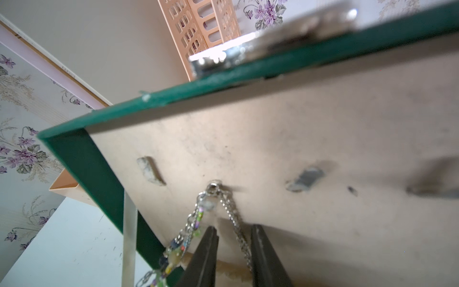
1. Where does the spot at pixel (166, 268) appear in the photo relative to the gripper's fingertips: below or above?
below
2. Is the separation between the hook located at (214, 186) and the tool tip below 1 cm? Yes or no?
no
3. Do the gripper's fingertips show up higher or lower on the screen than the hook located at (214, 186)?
lower
